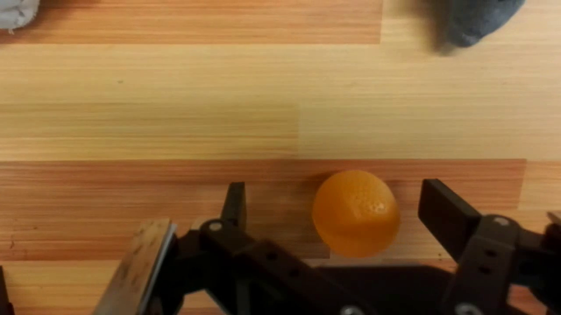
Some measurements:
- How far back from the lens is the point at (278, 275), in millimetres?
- 82 millimetres
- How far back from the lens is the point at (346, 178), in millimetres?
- 162 millimetres
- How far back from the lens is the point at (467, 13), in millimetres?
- 139 millimetres
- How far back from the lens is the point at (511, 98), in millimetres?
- 172 millimetres
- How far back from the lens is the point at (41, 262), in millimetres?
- 194 millimetres
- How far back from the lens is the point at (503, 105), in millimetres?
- 173 millimetres
